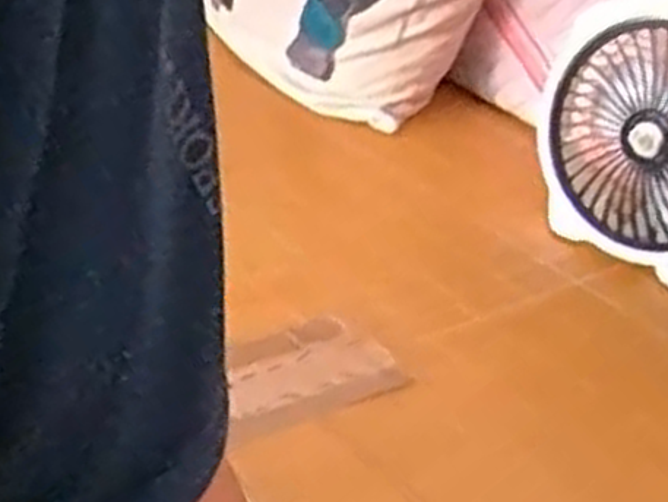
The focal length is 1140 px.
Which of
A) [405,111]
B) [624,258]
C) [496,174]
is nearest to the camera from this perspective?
[624,258]

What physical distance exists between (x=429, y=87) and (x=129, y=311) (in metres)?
0.912

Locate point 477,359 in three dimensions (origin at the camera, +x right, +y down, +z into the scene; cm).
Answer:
(9.7, 7.3, 76.4)

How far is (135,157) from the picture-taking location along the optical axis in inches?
10.14

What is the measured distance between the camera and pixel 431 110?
1206 millimetres

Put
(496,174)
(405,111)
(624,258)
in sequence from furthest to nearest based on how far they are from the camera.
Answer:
(405,111) → (496,174) → (624,258)

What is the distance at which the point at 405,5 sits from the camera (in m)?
1.119

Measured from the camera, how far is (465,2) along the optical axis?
1130 millimetres

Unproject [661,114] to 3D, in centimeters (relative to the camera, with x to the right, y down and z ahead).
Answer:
(26.4, -11.0, 90.1)

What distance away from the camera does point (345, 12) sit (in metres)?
1.147

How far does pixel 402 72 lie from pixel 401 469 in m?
0.562

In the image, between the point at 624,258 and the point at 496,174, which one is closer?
the point at 624,258

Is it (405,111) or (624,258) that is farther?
(405,111)

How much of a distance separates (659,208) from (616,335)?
0.148 meters

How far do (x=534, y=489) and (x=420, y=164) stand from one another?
0.490 m

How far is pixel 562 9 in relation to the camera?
1.122 m

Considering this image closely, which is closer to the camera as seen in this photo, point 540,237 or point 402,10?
point 540,237

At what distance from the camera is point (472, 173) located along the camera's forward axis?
3.464 feet

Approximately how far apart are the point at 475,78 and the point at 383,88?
145 mm

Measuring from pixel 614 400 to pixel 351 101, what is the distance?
0.506 metres

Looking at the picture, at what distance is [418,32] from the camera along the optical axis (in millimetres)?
1127

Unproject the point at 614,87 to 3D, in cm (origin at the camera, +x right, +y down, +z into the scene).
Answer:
(23.4, -13.7, 93.8)

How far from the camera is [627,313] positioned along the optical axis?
34.64 inches
